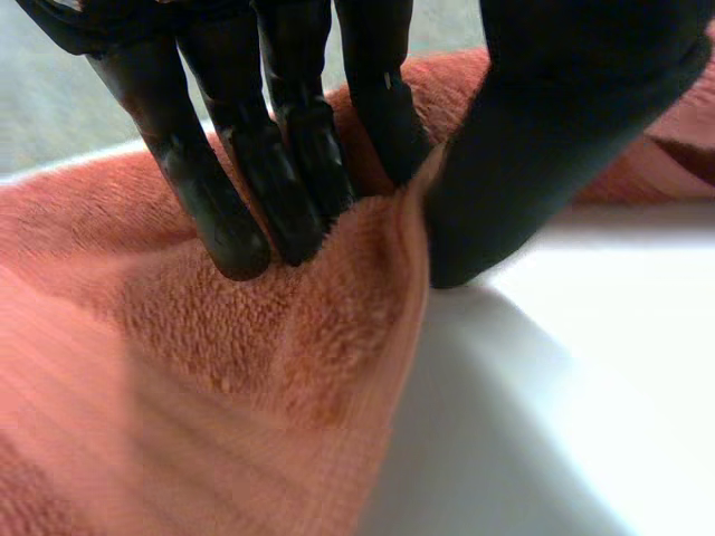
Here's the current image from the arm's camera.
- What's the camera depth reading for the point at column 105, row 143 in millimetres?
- Looks like 583 mm.
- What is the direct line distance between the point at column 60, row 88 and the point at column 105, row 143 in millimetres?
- approx 77 mm
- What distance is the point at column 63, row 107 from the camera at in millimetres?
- Looks like 554 mm.
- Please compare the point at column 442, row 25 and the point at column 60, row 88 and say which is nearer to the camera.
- That would be the point at column 60, row 88.
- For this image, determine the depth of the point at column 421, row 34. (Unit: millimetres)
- The depth is 636 mm.
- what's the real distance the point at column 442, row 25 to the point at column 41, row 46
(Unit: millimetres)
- It's about 525 mm.
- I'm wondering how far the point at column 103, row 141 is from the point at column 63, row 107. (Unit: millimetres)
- Around 57 mm, point to point.
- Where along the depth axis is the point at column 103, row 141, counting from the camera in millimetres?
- Roughly 581 mm.
